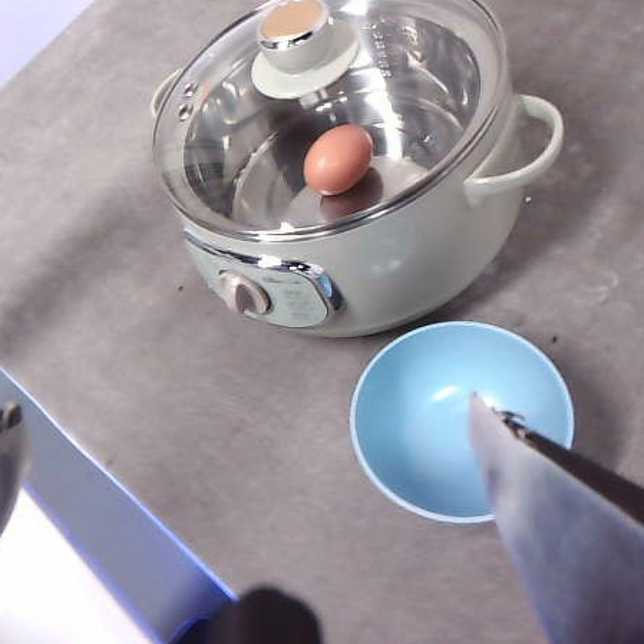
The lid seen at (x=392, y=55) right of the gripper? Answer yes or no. Yes.
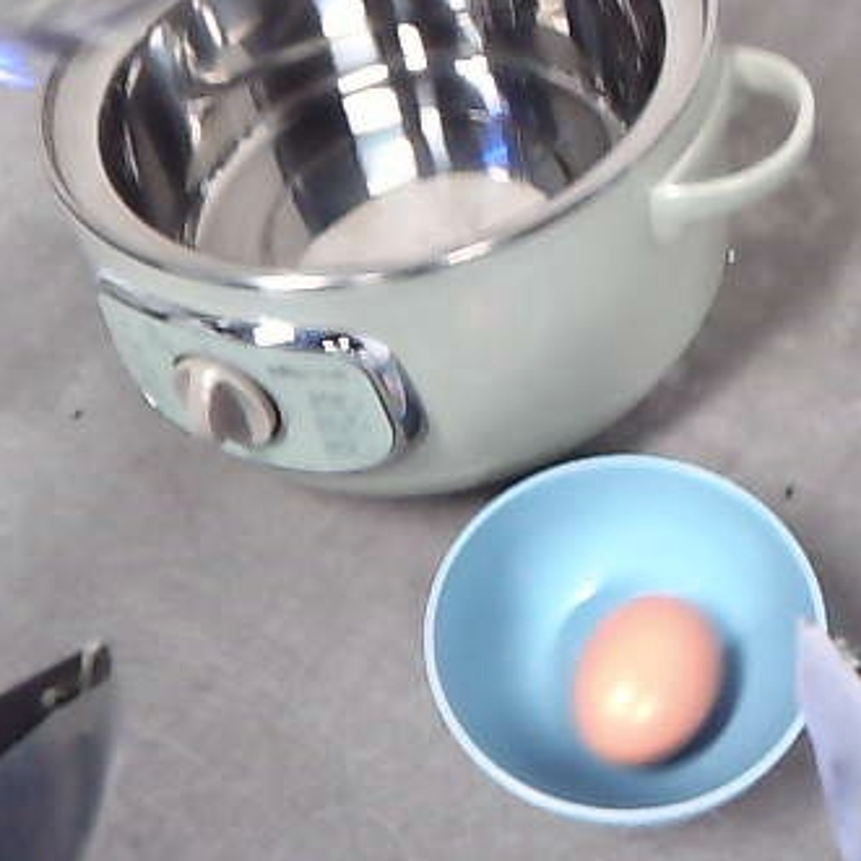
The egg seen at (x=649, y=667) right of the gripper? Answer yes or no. Yes.
